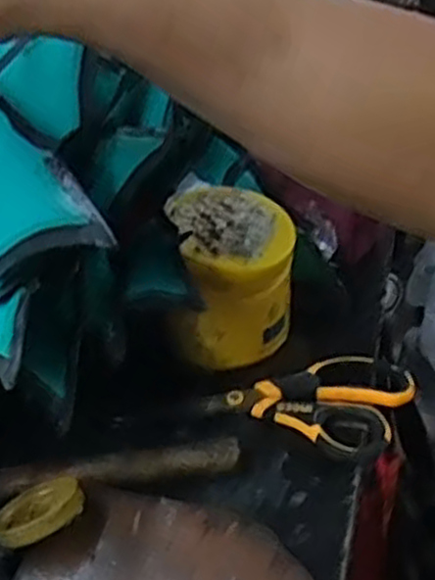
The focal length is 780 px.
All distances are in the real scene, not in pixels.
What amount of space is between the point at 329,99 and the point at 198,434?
25.2cm

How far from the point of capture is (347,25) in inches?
13.54

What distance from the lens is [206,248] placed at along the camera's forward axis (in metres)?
0.519

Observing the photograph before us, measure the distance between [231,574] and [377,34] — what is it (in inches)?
10.91

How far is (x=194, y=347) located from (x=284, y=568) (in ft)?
0.628

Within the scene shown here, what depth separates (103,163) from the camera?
465 mm

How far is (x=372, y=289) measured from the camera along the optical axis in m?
0.640

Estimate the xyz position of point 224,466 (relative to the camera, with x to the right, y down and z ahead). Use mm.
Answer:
(5, 112, 482)

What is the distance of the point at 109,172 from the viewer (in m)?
0.457

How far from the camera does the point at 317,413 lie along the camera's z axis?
1.704 ft

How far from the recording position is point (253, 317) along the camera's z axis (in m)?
0.540

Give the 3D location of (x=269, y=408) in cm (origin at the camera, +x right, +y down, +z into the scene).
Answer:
(3.6, 8.2, 53.2)

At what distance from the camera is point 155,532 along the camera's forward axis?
1.457 feet

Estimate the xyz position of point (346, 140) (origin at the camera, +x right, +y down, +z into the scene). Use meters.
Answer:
(0.055, -0.062, 0.348)

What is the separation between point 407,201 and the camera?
1.160 feet

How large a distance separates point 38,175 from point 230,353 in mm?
196

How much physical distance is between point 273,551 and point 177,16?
0.897ft
